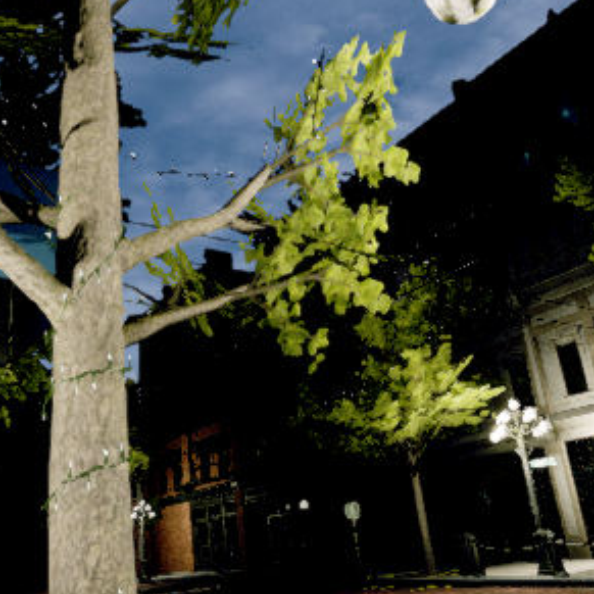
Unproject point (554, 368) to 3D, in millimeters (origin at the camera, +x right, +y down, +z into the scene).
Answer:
(6942, 2045, 18459)

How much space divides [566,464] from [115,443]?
17372 mm

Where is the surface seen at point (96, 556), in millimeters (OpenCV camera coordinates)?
(-753, 972, 2325)

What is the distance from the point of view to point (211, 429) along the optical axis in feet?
106

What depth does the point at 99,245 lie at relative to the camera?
2865 millimetres

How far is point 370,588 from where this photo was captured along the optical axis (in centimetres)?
1590

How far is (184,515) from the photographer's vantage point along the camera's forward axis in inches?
1308

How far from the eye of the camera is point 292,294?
4.17 meters

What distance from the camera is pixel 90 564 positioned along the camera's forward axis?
2.31 m

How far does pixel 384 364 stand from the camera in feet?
55.7

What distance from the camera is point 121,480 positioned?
8.24ft

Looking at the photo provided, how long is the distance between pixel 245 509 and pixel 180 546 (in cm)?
680

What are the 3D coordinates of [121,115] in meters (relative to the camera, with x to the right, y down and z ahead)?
(-3.58, -3.59, 13.07)

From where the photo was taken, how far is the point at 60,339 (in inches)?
105
